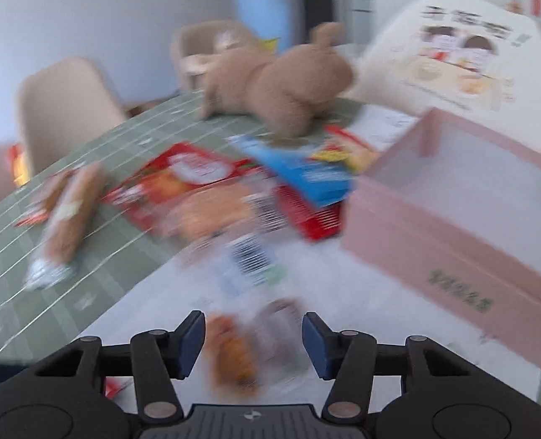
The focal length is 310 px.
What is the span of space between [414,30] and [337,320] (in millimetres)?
463

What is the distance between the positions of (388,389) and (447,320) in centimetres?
6.9

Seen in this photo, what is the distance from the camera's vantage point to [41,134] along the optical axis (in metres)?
0.891

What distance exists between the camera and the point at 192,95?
22.25 inches

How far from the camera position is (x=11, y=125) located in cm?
127.9

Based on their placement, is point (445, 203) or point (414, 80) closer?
point (445, 203)

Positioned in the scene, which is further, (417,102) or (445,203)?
(417,102)

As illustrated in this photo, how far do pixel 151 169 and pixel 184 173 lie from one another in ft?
0.137

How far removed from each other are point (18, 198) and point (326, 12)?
3819mm

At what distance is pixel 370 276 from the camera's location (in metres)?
0.222

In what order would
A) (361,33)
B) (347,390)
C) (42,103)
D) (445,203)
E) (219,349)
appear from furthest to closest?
1. (361,33)
2. (42,103)
3. (445,203)
4. (219,349)
5. (347,390)

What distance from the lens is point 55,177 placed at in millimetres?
341

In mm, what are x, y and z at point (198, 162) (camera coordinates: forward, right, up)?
(328, -77, 62)

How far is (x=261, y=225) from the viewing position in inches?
9.28

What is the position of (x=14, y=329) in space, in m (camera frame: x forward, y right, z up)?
(0.194, -0.226, -0.093)

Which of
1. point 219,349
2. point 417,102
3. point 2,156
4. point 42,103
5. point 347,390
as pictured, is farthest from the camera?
point 2,156

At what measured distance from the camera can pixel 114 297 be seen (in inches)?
8.68

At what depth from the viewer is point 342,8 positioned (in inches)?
127.23

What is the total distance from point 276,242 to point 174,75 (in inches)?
85.12

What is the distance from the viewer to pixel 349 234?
230 millimetres

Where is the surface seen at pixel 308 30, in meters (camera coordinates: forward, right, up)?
(2.968, 0.442, 2.080)

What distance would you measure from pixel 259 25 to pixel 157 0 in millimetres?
1048

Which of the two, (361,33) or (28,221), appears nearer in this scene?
(28,221)
